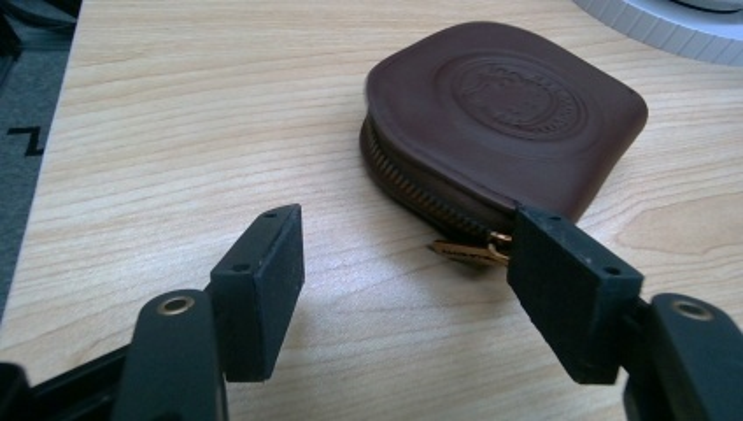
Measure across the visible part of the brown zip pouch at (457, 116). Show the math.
Real size: about 8.2 cm
Edge pixels: (381, 63), (586, 207)
Size in pixels = sqrt((586 - 381)^2 + (207 - 63)^2) = 251 px
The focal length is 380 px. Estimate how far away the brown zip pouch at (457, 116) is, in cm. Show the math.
Depth = focal length * real size / size in pixels = 380 * 8.2 / 251 = 12.4 cm
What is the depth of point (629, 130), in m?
0.141
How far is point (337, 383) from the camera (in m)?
0.105
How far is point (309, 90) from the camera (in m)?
0.171
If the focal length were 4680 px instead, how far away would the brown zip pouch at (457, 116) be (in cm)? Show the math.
Depth = focal length * real size / size in pixels = 4680 * 8.2 / 251 = 152.9 cm
